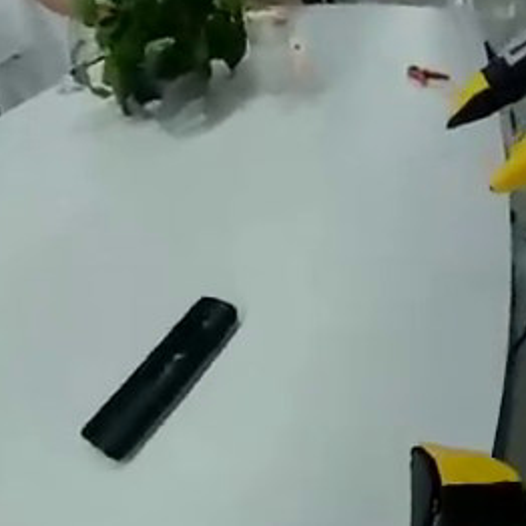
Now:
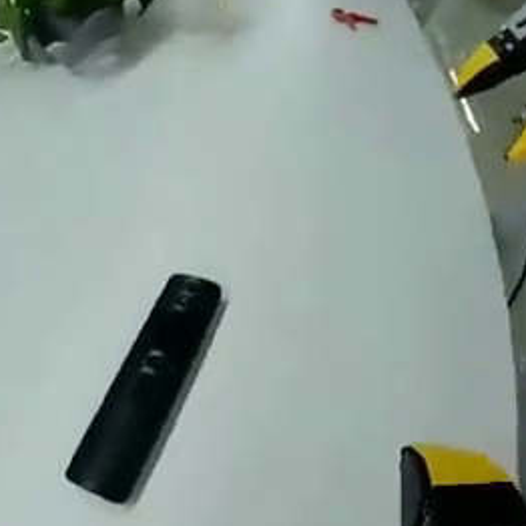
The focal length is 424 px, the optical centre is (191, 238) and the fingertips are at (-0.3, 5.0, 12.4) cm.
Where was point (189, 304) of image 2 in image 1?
[209, 319]
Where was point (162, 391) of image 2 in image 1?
[174, 382]
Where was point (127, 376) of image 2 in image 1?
[148, 369]
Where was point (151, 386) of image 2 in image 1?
[166, 378]
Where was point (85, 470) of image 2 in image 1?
[99, 432]
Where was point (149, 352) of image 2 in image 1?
[171, 354]
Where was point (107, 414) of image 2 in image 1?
[125, 394]
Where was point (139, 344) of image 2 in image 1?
[162, 347]
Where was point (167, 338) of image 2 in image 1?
[186, 345]
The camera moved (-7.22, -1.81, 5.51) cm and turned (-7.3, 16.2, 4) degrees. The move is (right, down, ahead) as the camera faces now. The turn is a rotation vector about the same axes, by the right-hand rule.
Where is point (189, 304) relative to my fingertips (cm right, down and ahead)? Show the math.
Same point in image 1: (209, 319)
Lens distortion: small
With the camera's turn undone = (209, 319) rotated by (7.3, -16.2, -4) degrees = (92, 268)
Parallax in x = 92 - 189 = -97 px
Pixels from centre = 92 - 191 = -99 px
Depth = (focal length × move right - pixels from centre × move ahead) / parallax = (424 × (-7.22) - (-99) × 5.51) / (-97) = (-3061.28 - (-545.49)) / (-97) = -2515.79 / (-97) = 25.9 cm
Right of the camera = (x - centre x) × depth / focal length = (189 - 191) × 25.9 / 424 = -0.1 cm
Down from the camera = (y - centre y) × depth / focal length = (304 - 238) × 25.9 / 424 = 4.0 cm
Offset = (right, down, depth) - fingertips = (-0.1, 4.0, 25.9) - (-0.3, 5.0, 12.4) = (0.2, -1.0, 13.5) cm
Would closing now pinch that exact spot? no
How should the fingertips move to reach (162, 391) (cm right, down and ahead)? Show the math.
Same point in image 1: (174, 382)
Lens distortion: small
With the camera's turn undone = (174, 382) rotated by (7.3, -16.2, -4) degrees = (61, 334)
Parallax in x = 61 - 162 = -101 px
Pixels from centre = 61 - 191 = -130 px
Depth = (focal length × move right - pixels from centre × move ahead) / parallax = (424 × (-7.22) - (-130) × 5.51) / (-101) = (-3061.28 - (-716.3)) / (-101) = -2344.98 / (-101) = 23.2 cm
Right of the camera ≈ -1.6 cm
Down from the camera ≈ 8.8 cm
Offset = (right, down, depth) - fingertips = (-1.6, 8.8, 23.2) - (-0.3, 5.0, 12.4) = (-1.3, 3.8, 10.8) cm
Would closing now pinch that exact spot? no
